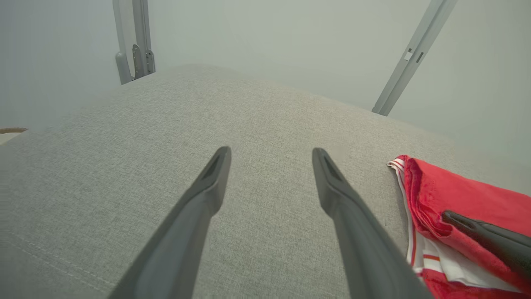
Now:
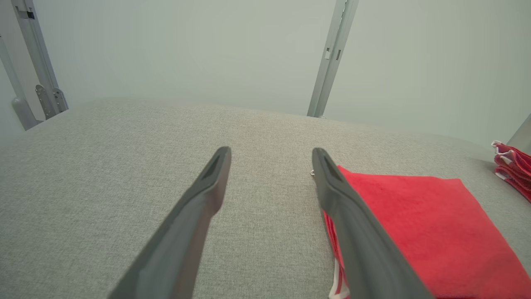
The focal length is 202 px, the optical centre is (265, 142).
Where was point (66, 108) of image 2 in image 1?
[153, 69]
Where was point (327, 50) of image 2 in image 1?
[409, 50]
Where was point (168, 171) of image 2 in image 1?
[261, 132]
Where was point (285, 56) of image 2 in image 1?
[362, 49]
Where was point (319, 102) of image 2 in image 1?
[387, 100]
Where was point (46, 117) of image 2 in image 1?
[135, 75]
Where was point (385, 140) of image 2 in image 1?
[461, 151]
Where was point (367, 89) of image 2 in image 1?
[444, 98]
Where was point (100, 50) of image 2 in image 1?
[191, 21]
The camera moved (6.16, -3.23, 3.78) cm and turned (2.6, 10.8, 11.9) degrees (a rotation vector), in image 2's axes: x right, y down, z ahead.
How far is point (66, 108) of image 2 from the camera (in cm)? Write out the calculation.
Match in image 1: (153, 69)
Lens distortion: too large to triangulate
Depth ≈ 76.0 cm
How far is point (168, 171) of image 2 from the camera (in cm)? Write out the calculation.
Match in image 1: (261, 132)
Lens distortion: small
Corrected for the turn = (261, 132) rotated by (-2.6, -10.8, -11.9) degrees = (222, 146)
Parallax in x = 222 - 168 = 54 px
Pixels from centre = 222 - 265 = -43 px
Depth = (focal length × move right - pixels from centre × move ahead) / parallax = (202 × 6.16 - (-43) × 3.78) / 54 = (1244.32 - (-162.54)) / 54 = 1406.86 / 54 = 26.1 cm
